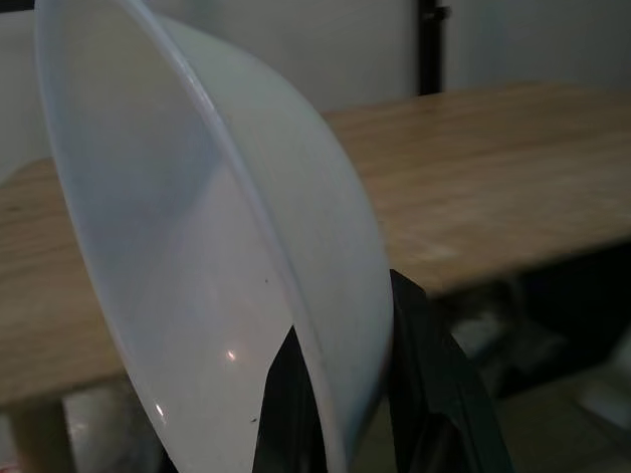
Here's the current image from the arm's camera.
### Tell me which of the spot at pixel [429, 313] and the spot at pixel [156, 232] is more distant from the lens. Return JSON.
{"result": "spot at pixel [156, 232]"}

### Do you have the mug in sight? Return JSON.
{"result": false}

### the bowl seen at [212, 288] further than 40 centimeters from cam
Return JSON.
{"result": false}

